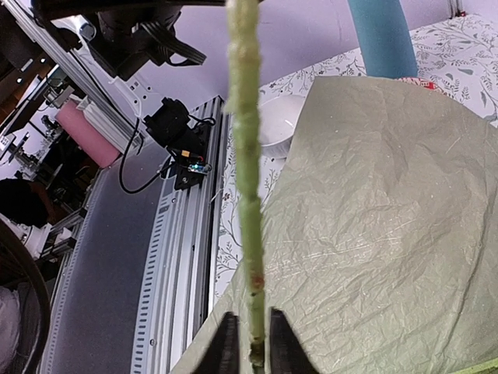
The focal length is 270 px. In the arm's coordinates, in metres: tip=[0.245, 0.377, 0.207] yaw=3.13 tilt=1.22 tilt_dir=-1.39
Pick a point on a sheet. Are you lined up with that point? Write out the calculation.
Sheet: pixel (381, 216)
Where the gripper would land if lowered straight down: (342, 351)
Offset right in the picture ≈ 0.071 m
Offset up in the picture ≈ 0.121 m
Picture right, in the arm's axes = (cos(yaw), sin(yaw)) = (cos(3.13), sin(3.13)) = (-1.000, 0.012)
Picture up, in the arm's axes = (-sin(yaw), cos(yaw)) = (-0.012, -1.000)
Move = offset right × picture right + offset up × picture up = 0.071 × (-1.000, 0.012) + 0.121 × (-0.012, -1.000) = (-0.072, -0.120) m
New position = tip + move = (0.245, 0.377) + (-0.072, -0.120) = (0.173, 0.257) m
Length of the move = √((-0.072)² + (-0.120)²) = 0.140 m
Lined up (within 0.02 m)? 0.140 ≥ 0.02, so no
